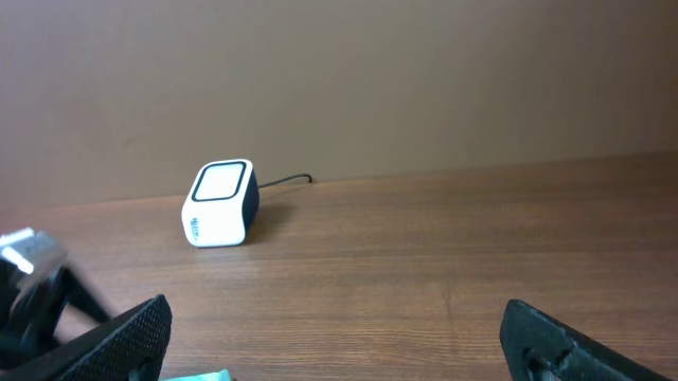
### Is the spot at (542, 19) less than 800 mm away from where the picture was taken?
Yes

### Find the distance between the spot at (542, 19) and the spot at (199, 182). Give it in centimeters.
57.0 cm

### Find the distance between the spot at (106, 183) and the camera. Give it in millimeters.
695 mm

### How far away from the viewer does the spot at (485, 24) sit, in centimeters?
51.7 cm

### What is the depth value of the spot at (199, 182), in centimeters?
51.8 cm

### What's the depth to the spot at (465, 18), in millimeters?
515 mm

